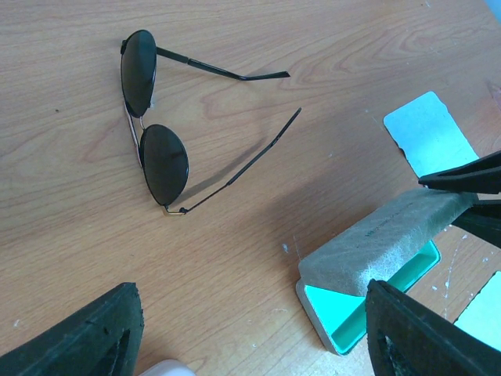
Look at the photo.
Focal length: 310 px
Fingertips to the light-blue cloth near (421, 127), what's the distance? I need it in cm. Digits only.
39
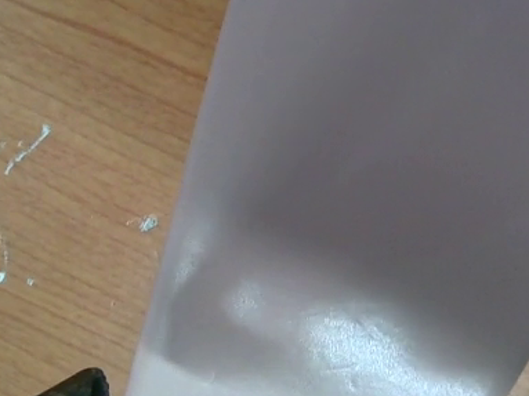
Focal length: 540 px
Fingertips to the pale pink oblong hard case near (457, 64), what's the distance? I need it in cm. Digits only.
6
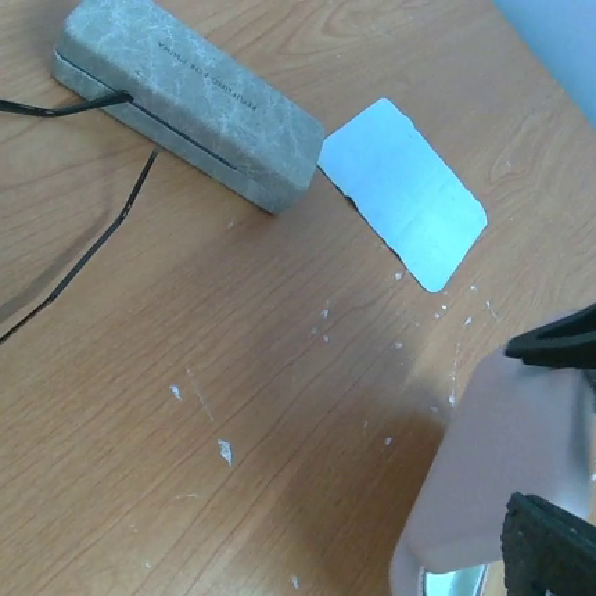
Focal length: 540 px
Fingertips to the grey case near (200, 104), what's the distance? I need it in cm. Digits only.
27
